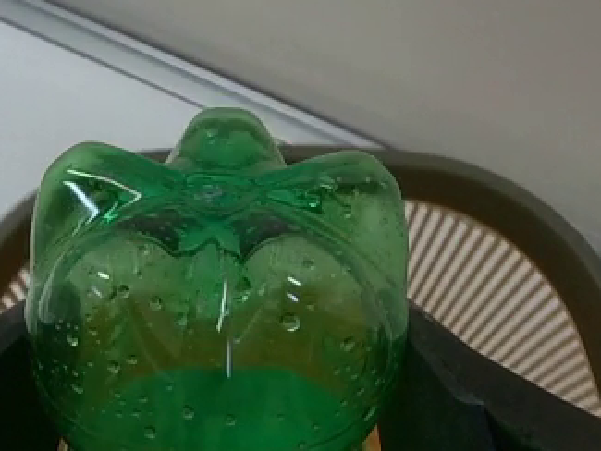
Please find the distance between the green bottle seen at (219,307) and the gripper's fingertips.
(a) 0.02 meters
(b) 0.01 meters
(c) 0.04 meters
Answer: c
